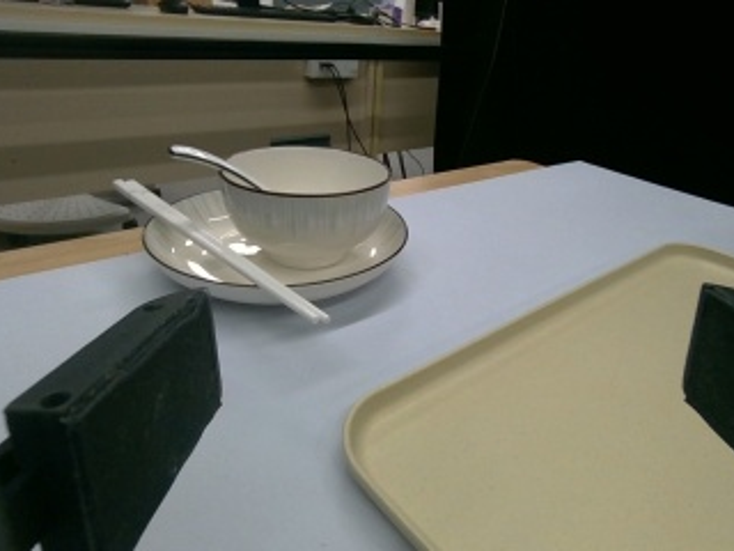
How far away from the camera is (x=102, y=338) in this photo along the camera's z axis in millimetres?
74

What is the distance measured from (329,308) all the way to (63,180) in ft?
3.82

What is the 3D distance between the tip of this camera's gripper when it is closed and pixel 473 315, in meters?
0.21

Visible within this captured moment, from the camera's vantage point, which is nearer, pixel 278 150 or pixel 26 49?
pixel 278 150

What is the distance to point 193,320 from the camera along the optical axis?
8.2 centimetres

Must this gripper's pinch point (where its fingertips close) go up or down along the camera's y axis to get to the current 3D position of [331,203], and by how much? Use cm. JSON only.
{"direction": "up", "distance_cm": 4.9}

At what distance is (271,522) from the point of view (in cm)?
18.6

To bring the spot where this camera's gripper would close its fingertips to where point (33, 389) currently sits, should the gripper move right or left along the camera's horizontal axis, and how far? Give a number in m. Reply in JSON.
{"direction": "left", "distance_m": 0.057}

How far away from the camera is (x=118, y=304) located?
31.1 cm

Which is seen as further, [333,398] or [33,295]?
[33,295]

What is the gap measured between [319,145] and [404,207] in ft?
3.73

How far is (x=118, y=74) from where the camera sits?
117.9cm

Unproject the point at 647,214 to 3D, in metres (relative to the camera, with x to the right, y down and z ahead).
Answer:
(0.305, -0.066, 0.519)

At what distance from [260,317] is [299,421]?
0.09m

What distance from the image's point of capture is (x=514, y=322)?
290mm

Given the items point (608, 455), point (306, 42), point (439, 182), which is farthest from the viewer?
point (306, 42)

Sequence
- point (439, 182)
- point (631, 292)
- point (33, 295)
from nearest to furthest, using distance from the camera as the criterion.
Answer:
point (33, 295) < point (631, 292) < point (439, 182)

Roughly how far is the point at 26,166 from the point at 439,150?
1.04 m

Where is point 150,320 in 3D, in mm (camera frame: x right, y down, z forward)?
(-33, 7, 79)

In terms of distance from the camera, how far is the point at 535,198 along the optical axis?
21.30 inches

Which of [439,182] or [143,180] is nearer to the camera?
[439,182]

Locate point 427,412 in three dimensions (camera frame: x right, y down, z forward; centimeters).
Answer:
(2.9, 6.5, 23.6)

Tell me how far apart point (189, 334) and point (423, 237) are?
0.35 metres

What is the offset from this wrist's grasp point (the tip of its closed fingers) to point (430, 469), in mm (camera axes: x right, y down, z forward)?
(9, 75, 94)

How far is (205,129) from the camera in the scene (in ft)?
4.46

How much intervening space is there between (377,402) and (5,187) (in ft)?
4.15

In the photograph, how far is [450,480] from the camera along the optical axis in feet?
0.66
